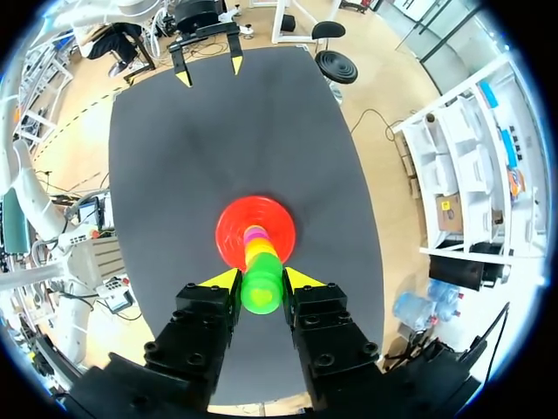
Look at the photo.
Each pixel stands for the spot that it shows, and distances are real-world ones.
**Question:** Calculate the distance from the spot at <229, 60> to the spot at <191, 118>. Round it.
**Answer:** 23 centimeters

**Question:** Need depth of the spot at <197, 298> from the camera. Round it.
**Answer:** 8 centimeters

**Question:** I'd like to know the distance between the spot at <301, 183> and the spot at <313, 259>. Round it.
**Answer:** 18 centimeters

